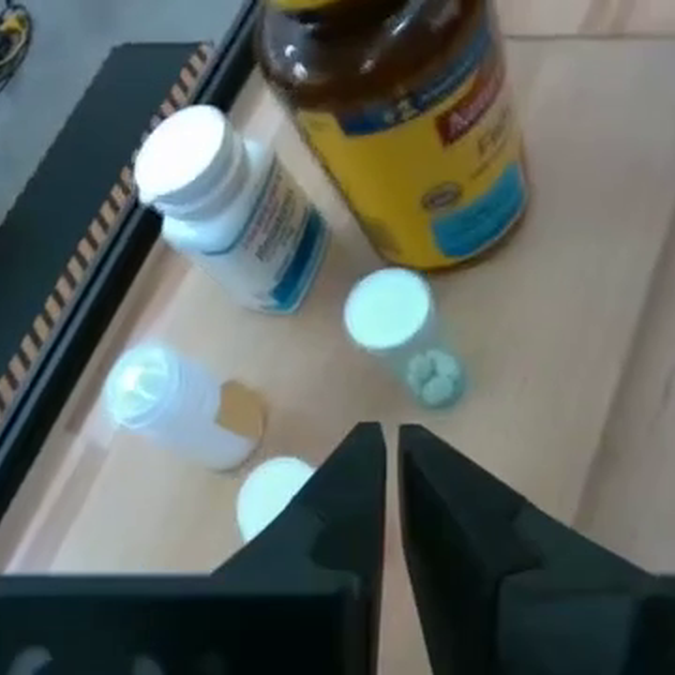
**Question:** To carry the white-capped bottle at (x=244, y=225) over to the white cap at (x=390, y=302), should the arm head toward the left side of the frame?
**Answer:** no

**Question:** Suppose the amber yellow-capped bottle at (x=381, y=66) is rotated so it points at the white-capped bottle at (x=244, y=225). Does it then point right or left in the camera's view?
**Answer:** left

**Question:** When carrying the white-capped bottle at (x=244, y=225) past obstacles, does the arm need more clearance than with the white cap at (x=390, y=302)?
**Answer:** yes

